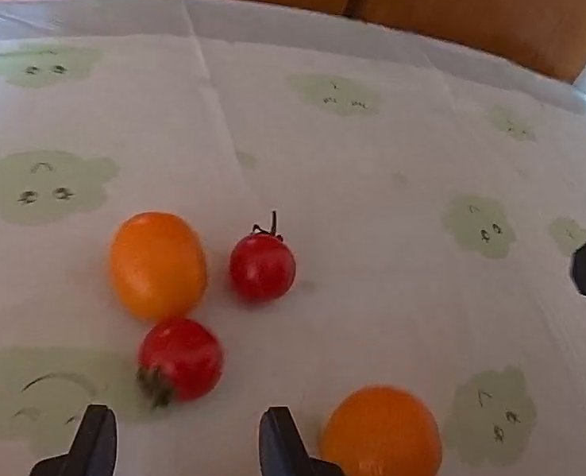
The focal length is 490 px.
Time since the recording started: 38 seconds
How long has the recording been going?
The recording has been going for 38 seconds.
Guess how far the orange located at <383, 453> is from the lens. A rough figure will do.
14 cm
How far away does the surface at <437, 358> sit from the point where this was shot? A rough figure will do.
21 cm
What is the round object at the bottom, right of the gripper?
It is a round orange fruit, partly cut off by the photo's edge.
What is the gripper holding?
Nothing.
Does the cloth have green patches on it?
Yes, the cloth has pale green patches on it.
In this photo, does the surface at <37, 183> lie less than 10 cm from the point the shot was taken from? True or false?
false
